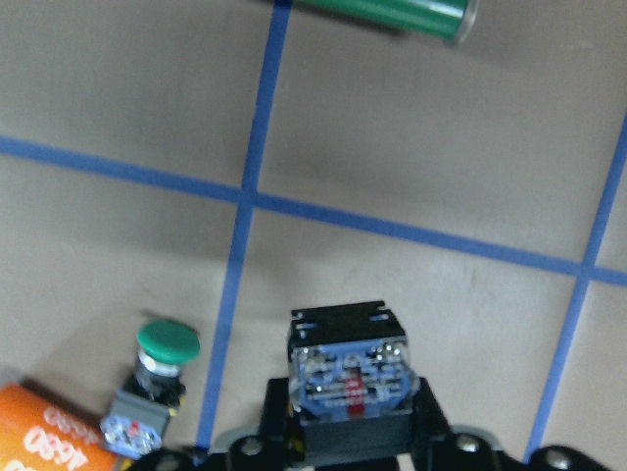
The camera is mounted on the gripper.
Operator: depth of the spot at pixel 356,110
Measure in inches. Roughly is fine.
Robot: Estimated at 11 in.
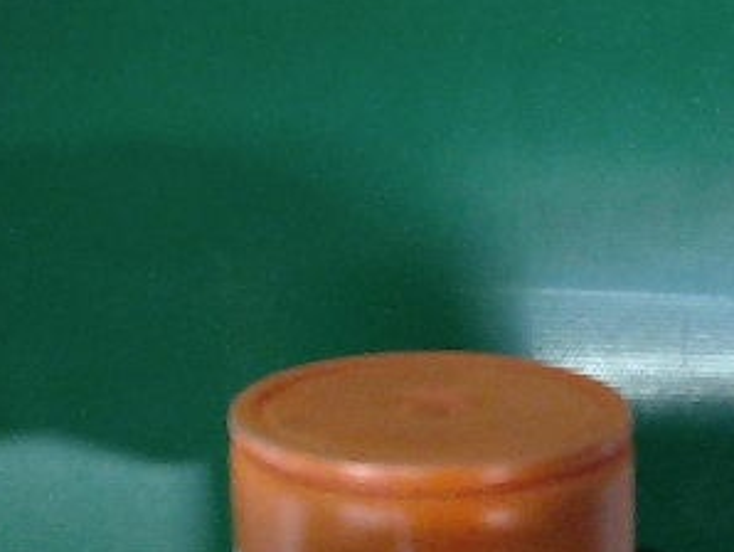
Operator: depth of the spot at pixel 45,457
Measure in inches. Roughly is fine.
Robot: Estimated at 6 in.
